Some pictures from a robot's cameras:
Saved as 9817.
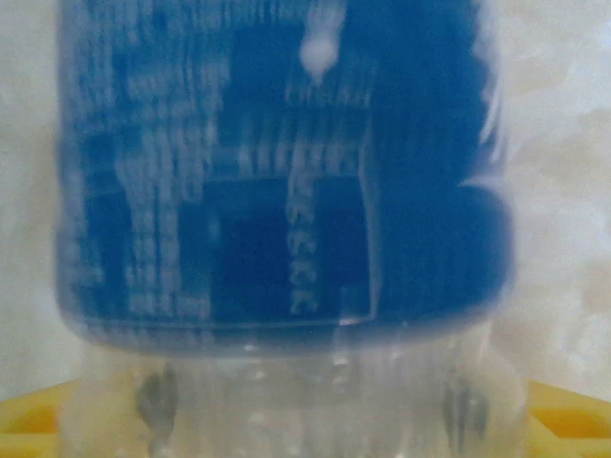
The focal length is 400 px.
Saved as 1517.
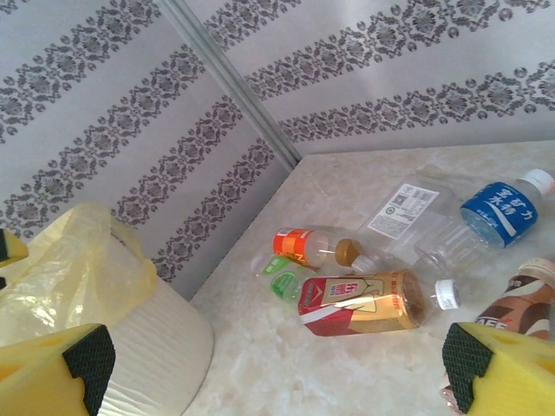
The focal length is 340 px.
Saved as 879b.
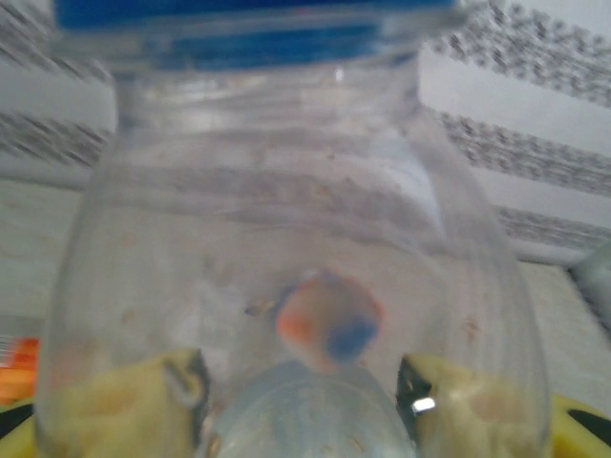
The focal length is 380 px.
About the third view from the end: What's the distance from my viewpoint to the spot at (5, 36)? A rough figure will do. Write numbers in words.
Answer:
Ten centimetres.
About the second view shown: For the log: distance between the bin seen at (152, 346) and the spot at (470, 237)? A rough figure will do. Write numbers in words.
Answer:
Forty-four centimetres.
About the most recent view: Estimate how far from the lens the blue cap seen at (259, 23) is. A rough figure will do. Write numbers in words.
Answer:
Twenty-seven centimetres.
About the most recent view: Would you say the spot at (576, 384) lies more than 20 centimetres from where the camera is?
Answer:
Yes.
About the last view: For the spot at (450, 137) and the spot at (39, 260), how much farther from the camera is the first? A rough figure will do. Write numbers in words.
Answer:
Seven centimetres.
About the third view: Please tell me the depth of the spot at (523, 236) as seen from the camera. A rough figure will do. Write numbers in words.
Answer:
Seventy centimetres.
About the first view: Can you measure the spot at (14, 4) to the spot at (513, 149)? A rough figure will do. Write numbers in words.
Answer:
Thirteen centimetres.
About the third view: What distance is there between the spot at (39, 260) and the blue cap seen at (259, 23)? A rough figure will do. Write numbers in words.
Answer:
Thirty-eight centimetres.
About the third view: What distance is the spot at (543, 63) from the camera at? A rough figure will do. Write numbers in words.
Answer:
Forty-five centimetres.
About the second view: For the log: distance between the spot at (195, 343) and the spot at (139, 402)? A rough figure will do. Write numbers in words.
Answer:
Eleven centimetres.
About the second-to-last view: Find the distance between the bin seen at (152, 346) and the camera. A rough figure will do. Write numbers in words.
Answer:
Forty-eight centimetres.
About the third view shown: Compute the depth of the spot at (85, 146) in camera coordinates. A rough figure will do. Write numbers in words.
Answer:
Forty-nine centimetres.
